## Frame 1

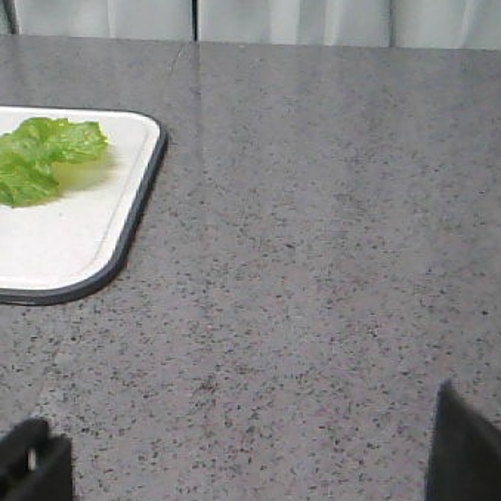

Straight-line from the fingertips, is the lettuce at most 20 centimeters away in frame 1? no
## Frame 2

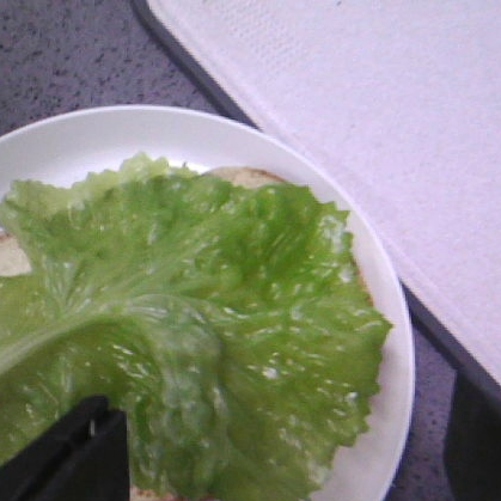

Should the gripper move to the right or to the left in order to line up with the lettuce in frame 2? left
